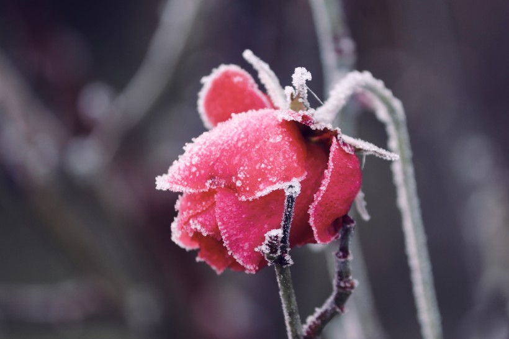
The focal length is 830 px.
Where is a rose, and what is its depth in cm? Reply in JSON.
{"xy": [257, 175], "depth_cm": 20.3}
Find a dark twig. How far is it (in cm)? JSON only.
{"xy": [284, 262], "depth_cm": 19.8}
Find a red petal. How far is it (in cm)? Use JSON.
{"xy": [240, 157], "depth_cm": 20.8}
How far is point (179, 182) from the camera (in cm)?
20.8
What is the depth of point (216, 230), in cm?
21.2
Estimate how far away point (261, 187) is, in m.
0.20
